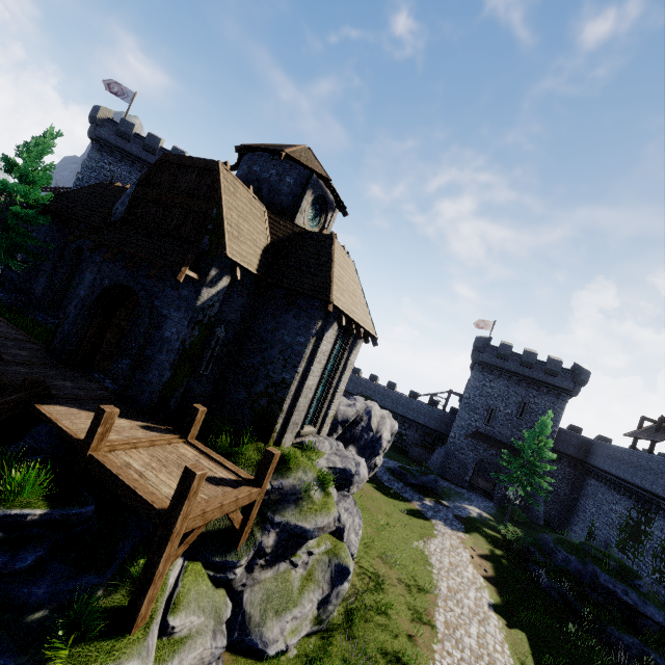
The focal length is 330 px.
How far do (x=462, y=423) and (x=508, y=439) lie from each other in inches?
195

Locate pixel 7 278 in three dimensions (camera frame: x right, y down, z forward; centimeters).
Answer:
(-1796, -296, 1839)

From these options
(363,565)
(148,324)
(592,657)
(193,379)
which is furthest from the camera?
(592,657)

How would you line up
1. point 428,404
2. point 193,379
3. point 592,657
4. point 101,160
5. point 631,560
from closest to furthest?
point 193,379 → point 592,657 → point 631,560 → point 101,160 → point 428,404

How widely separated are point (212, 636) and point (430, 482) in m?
25.3

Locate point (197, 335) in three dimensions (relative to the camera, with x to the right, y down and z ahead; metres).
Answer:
(-4.60, 0.09, 11.36)

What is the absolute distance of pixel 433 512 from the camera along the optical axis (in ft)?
82.4

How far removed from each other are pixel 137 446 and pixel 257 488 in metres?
3.37

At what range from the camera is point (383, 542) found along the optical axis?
1686 cm

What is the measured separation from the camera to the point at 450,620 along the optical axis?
44.2 feet

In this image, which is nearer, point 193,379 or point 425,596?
point 193,379

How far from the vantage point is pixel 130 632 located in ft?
20.7

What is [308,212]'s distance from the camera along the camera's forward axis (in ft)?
54.5

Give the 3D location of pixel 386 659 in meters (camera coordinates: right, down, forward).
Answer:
(1.66, 10.14, 10.31)

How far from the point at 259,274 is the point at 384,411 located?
12322mm

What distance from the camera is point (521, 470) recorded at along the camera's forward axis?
28.2 meters

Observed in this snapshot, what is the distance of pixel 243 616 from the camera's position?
29.4 ft

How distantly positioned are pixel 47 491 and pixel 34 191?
17.0 m

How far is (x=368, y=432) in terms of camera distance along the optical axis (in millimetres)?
18781

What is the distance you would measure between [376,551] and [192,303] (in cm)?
1392

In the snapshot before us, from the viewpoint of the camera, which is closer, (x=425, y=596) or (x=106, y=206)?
(x=425, y=596)

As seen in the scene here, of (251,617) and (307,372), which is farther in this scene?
(307,372)

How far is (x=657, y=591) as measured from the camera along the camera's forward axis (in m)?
20.5
